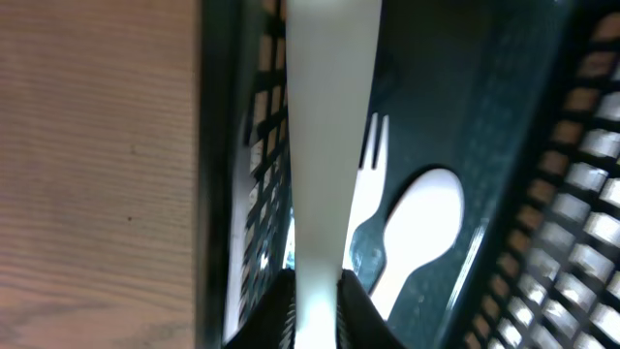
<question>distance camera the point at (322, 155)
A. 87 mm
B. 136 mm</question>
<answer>A. 87 mm</answer>
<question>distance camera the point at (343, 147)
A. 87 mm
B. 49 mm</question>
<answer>A. 87 mm</answer>
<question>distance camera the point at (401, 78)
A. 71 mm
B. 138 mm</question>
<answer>B. 138 mm</answer>
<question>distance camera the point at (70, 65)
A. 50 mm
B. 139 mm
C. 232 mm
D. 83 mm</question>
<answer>B. 139 mm</answer>
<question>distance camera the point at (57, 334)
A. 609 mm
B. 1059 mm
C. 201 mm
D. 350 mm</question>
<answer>C. 201 mm</answer>
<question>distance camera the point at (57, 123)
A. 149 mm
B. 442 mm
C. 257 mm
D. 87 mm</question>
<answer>A. 149 mm</answer>
